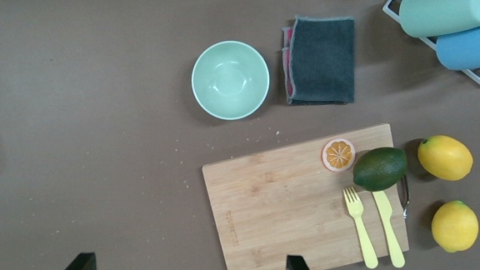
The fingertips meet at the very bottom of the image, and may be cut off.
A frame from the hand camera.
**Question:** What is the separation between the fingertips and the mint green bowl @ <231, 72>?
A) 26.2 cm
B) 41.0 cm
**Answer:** B) 41.0 cm

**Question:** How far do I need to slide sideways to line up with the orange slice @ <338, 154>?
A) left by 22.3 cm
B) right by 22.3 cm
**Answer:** B) right by 22.3 cm

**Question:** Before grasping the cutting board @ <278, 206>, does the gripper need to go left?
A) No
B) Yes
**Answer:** A) No

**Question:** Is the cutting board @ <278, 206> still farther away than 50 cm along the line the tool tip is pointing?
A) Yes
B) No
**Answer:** B) No

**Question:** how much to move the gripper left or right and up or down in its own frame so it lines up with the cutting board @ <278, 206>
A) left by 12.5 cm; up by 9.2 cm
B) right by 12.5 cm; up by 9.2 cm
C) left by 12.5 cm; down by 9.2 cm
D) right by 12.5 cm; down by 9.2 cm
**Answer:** D) right by 12.5 cm; down by 9.2 cm

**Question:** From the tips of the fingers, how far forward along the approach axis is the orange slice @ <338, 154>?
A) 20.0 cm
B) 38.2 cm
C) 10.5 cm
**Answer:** B) 38.2 cm

